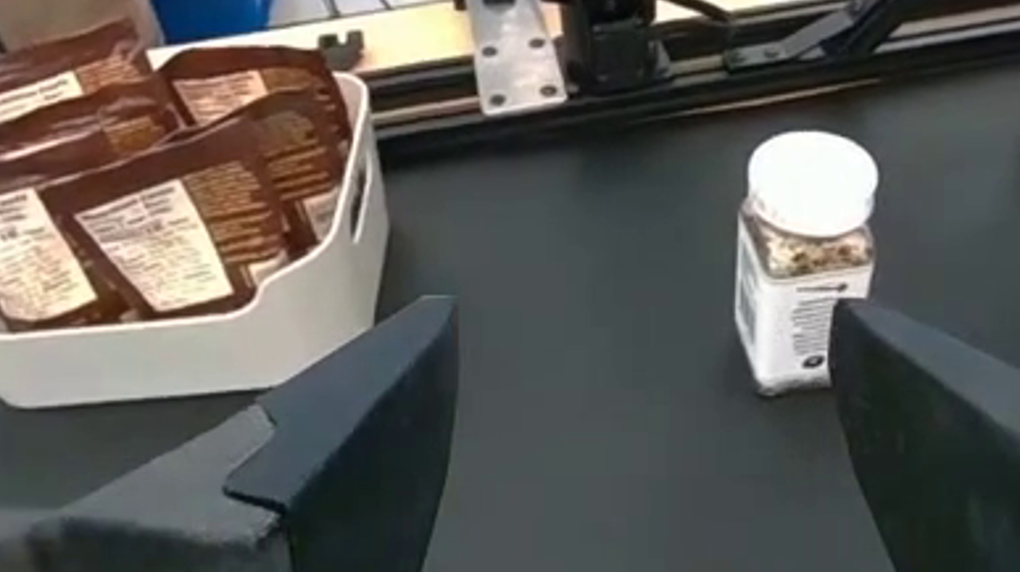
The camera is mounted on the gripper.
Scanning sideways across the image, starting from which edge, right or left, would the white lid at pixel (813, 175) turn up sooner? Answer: right
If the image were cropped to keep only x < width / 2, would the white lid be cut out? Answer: yes
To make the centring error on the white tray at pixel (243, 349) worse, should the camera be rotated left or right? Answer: right
